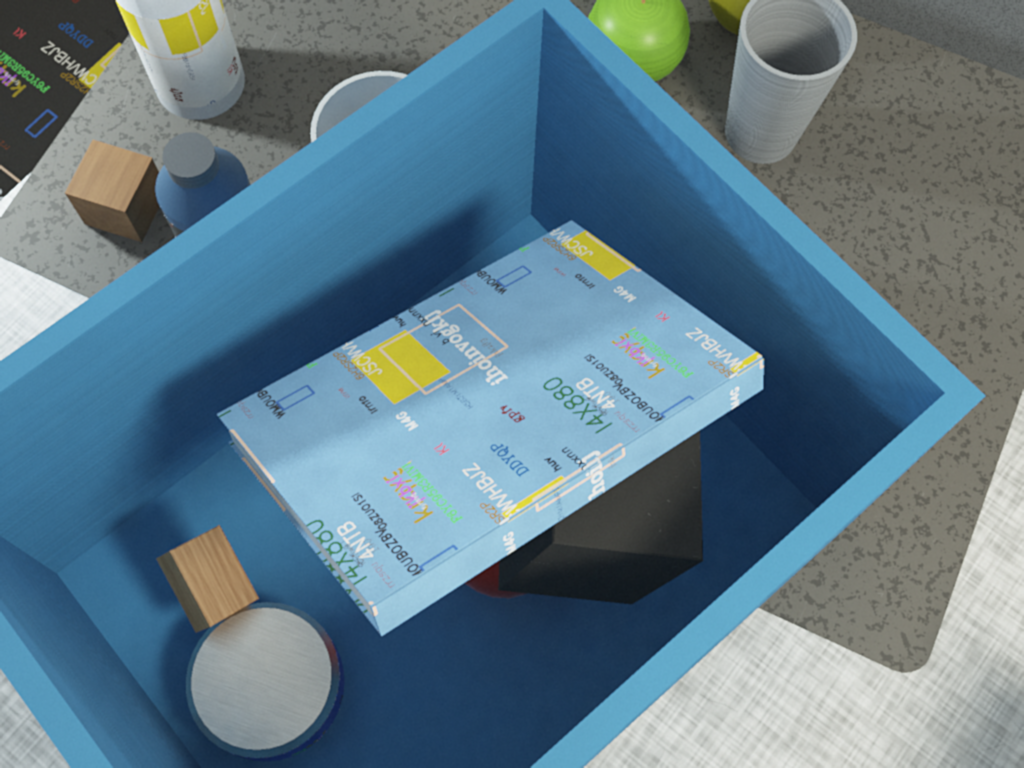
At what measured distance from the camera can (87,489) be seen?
68.9 centimetres

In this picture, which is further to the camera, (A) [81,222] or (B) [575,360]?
(A) [81,222]

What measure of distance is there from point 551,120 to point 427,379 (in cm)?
19.9

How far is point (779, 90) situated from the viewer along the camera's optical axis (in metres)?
0.764

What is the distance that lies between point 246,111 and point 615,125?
0.323 meters

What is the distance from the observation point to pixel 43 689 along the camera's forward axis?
1.675 feet

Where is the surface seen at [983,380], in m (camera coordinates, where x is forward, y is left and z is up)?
(0.803, -0.303, 0.002)

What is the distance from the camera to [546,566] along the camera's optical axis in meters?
0.619

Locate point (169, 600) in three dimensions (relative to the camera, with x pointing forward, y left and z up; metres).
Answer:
(0.741, 0.203, -0.128)

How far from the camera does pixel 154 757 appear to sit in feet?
1.965

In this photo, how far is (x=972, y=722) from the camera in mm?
728

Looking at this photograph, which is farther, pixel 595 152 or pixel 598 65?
pixel 595 152

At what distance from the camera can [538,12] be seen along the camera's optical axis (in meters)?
0.636

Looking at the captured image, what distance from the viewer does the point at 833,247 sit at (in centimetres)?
83.6

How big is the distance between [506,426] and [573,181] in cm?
22.8

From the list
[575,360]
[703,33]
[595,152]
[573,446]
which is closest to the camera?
[573,446]

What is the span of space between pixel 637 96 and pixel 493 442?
0.623 feet
